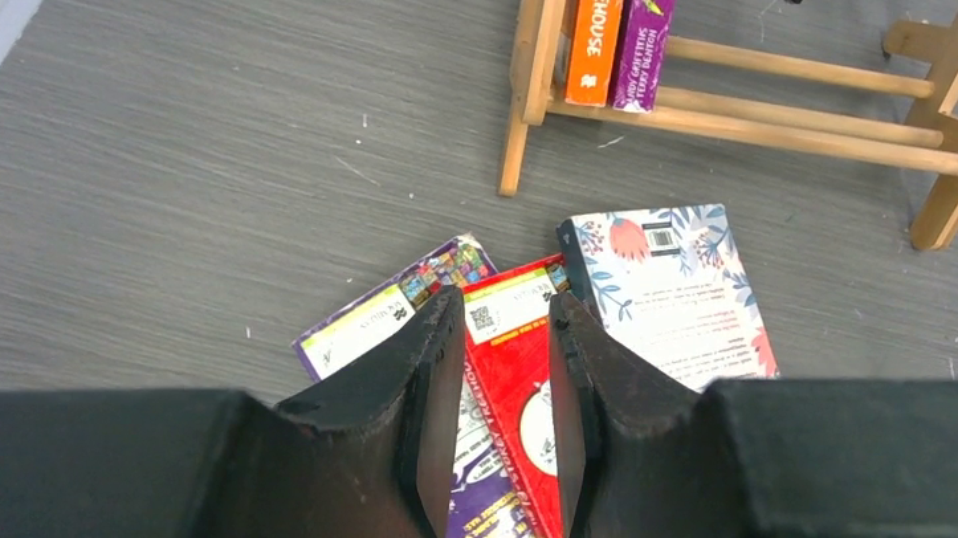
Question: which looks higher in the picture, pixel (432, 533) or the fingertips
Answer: The fingertips are higher in the picture.

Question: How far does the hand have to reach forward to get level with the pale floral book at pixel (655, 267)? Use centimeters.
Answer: Around 14.0 centimeters forward.

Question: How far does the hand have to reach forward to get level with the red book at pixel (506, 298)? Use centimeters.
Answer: Around 10.7 centimeters forward.

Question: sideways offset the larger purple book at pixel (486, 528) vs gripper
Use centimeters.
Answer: 1.2 centimeters left.

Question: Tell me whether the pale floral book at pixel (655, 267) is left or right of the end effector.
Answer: That's right.

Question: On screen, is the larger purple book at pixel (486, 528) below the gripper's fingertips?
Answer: Yes.

